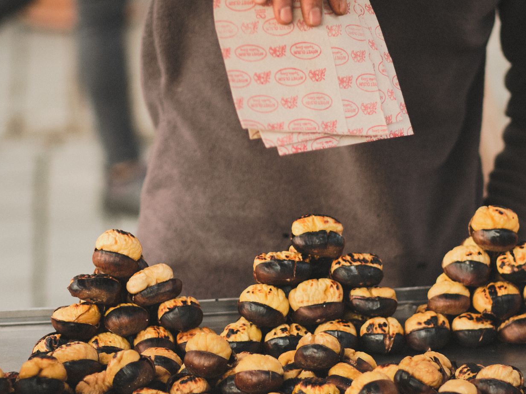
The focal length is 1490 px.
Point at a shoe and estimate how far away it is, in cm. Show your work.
Pixel: (124, 188)
Edges: (116, 212), (132, 161)
Size in the image = √((132 - 116)² + (212 - 161)²) = 53 px
Physical size ≈ 11.1 cm
Depth = focal length × physical size / size in the image = 1490 × 11.1 / 53 = 312.1 cm
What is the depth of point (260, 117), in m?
1.242
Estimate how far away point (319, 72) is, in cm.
124.0
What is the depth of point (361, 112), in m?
1.236
